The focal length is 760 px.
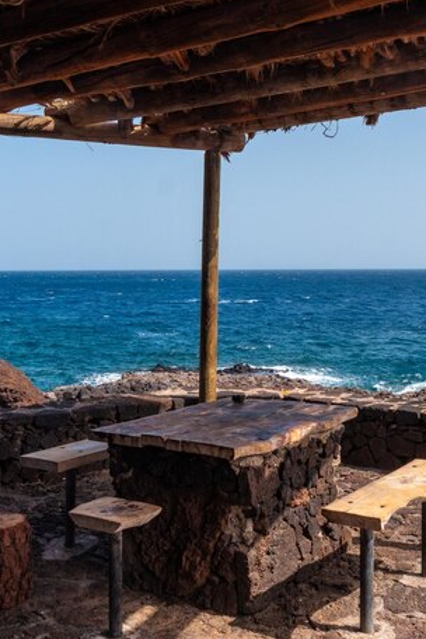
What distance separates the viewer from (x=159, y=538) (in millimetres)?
4491

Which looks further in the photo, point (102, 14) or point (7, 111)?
point (7, 111)

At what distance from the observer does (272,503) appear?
4409mm

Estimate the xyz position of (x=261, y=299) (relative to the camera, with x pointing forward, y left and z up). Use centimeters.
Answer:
(6547, -418, 177)

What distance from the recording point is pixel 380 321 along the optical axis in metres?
46.4

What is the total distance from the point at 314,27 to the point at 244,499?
8.43 ft

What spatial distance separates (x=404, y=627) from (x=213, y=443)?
138cm

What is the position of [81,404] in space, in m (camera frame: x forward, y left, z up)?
(7.33, 1.26, -0.81)

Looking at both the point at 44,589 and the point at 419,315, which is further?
the point at 419,315

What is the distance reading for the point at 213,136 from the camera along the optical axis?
21.7ft

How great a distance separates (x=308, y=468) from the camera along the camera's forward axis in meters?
4.81

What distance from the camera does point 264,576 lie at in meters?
4.29

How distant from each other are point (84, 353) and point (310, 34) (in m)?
30.8

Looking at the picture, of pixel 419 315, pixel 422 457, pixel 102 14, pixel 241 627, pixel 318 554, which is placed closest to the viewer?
pixel 102 14

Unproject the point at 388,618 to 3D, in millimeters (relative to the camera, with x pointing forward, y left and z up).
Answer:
(4114, -942, -1601)

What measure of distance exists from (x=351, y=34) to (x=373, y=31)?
0.12 metres

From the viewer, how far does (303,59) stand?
4.65 metres

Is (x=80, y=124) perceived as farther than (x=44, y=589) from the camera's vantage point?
Yes

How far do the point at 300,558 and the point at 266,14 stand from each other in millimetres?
3100

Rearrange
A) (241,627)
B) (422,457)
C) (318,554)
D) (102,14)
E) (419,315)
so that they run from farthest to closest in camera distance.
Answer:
(419,315) > (422,457) > (318,554) > (241,627) > (102,14)

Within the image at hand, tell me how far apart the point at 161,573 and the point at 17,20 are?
3.12 m

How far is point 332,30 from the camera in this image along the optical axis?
387 cm

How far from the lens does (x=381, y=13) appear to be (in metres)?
3.71
